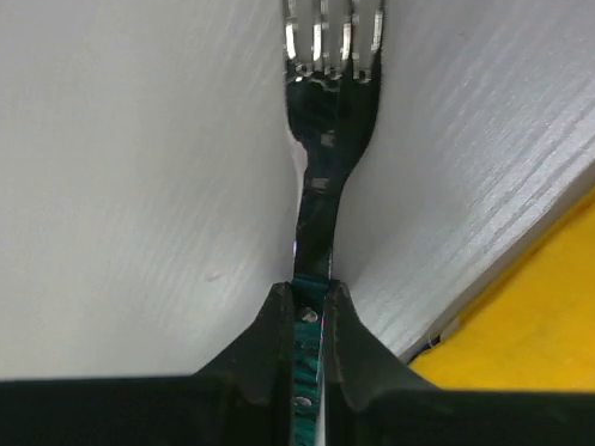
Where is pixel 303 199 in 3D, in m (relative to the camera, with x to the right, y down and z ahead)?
(0.002, -0.006, 0.126)

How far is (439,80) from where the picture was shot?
0.342 ft

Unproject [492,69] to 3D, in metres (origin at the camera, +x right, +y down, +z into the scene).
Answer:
(0.042, -0.033, 0.100)

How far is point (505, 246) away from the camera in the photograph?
0.398 ft

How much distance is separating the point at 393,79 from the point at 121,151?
0.081 meters

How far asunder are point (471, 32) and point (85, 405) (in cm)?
9.8

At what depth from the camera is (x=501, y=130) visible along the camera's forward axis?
0.348ft

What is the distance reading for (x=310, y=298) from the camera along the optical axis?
0.140 m

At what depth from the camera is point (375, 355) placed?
0.288ft

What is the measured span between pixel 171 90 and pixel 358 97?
4.9 cm

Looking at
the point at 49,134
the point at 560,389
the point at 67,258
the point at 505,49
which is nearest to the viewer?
the point at 560,389

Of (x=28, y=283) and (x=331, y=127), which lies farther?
(x=28, y=283)

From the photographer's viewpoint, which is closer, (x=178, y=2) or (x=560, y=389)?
(x=560, y=389)

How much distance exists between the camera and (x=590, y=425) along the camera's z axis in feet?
0.101

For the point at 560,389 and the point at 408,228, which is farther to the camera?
the point at 408,228

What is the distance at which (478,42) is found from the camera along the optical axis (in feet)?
0.322

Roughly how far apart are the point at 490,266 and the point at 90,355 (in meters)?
0.168

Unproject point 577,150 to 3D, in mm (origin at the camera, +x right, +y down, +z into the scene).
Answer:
(63, -16, 104)

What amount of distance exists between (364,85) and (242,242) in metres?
0.062

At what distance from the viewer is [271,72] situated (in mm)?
114

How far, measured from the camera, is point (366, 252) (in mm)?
134

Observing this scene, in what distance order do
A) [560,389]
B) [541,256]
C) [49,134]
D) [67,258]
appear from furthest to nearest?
[67,258] → [49,134] → [541,256] → [560,389]

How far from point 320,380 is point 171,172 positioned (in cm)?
8.1
